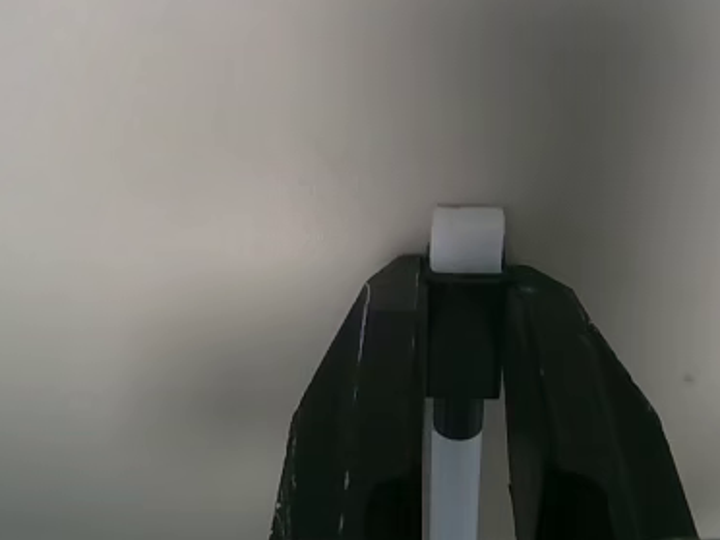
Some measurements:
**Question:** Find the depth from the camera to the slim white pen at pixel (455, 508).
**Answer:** Approx. 0.143 m.

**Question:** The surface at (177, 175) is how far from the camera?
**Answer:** Approx. 0.116 m.

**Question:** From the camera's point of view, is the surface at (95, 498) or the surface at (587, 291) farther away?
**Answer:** The surface at (95, 498).

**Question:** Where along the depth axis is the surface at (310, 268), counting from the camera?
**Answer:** Approx. 0.125 m.

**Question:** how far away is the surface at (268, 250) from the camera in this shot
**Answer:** Approx. 0.123 m.

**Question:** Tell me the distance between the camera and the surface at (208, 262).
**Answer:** Approx. 0.124 m.

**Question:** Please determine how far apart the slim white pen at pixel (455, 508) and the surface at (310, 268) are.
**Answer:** Approx. 0.054 m.

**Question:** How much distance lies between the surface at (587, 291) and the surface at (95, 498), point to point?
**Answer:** Approx. 0.102 m.

